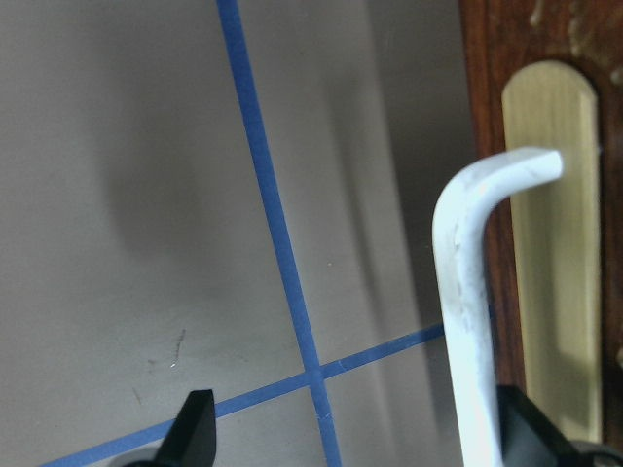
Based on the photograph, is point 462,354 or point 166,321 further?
point 166,321

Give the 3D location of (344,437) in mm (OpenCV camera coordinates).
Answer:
(20, 136, 304)

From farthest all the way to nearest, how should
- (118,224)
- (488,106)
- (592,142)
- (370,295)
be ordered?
(370,295)
(118,224)
(488,106)
(592,142)

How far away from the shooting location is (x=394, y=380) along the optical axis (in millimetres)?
306

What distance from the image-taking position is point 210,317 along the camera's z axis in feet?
0.84

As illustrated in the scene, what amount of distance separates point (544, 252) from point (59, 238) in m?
0.21

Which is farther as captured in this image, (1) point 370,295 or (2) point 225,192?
(1) point 370,295

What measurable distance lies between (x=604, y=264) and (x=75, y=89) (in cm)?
22.3

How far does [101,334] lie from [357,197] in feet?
0.52

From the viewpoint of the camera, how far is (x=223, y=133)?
0.769 ft

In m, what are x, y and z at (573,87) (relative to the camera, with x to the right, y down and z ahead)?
(0.066, -0.038, 0.115)

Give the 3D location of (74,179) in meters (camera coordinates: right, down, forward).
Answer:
(-0.116, -0.027, 0.219)

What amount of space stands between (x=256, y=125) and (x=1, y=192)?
12.5cm

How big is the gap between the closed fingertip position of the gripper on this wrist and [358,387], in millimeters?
145

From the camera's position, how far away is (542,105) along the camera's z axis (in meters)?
0.12

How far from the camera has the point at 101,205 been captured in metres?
0.23

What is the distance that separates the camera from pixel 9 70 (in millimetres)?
201

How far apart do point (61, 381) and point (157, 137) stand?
0.459ft

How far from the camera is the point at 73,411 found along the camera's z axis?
0.808 ft

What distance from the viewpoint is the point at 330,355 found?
0.29m

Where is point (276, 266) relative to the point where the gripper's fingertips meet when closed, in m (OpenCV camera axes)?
(-0.034, -0.040, 0.100)

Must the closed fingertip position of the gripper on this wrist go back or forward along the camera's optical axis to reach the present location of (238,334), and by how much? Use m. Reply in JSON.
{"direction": "forward", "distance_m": 0.104}

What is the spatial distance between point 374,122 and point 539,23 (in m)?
0.14

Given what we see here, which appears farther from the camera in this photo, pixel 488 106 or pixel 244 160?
pixel 244 160

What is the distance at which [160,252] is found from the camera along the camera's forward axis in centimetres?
24.0

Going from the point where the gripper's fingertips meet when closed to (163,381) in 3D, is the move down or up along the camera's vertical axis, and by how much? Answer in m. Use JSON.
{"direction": "down", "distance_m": 0.026}

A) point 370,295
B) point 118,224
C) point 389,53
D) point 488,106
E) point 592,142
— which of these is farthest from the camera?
point 370,295
